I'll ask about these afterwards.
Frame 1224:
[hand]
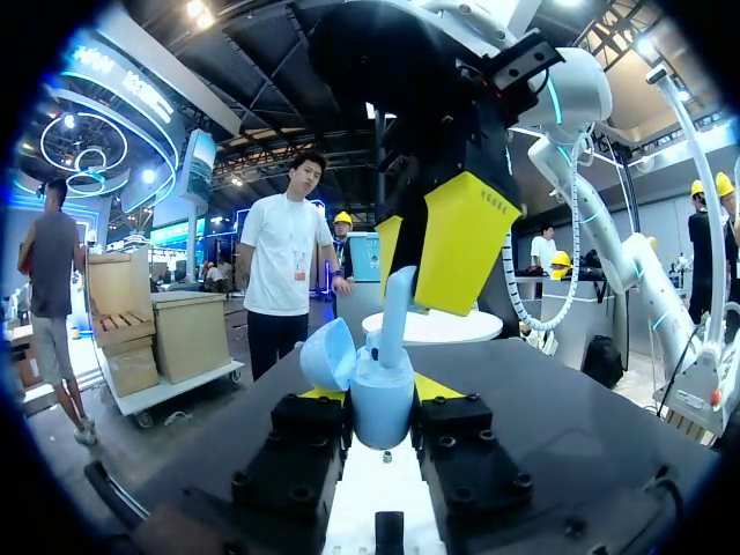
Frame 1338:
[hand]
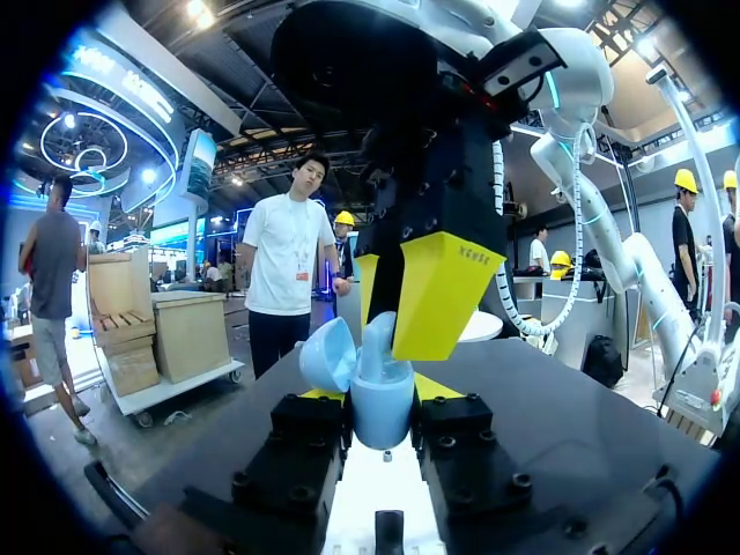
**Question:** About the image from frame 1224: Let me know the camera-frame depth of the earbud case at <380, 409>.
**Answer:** 0.1 m

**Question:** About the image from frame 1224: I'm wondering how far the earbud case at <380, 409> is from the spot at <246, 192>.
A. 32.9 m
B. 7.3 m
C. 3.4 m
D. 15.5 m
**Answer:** B

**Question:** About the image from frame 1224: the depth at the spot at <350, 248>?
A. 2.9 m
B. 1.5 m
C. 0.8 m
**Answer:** B

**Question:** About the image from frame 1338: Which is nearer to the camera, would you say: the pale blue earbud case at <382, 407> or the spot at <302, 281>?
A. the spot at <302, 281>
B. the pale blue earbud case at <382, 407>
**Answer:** B

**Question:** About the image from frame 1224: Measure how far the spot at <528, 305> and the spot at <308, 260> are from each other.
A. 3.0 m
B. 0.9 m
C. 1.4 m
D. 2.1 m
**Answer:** D

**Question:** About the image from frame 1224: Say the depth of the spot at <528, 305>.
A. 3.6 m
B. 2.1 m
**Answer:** B

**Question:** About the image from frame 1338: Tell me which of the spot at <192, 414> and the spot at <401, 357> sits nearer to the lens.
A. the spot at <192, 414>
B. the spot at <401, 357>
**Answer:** B

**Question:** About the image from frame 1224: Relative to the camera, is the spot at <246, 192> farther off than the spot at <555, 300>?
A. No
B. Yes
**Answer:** B

